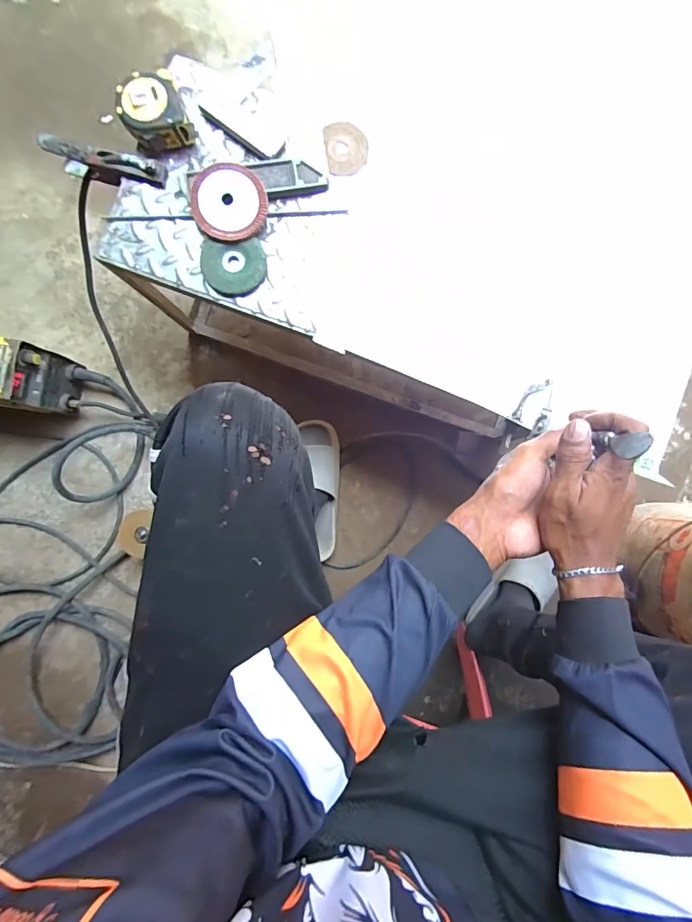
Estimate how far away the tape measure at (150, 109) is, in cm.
54.6
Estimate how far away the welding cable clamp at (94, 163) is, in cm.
57.6
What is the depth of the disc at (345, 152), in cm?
58.1
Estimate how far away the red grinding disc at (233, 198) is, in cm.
55.4
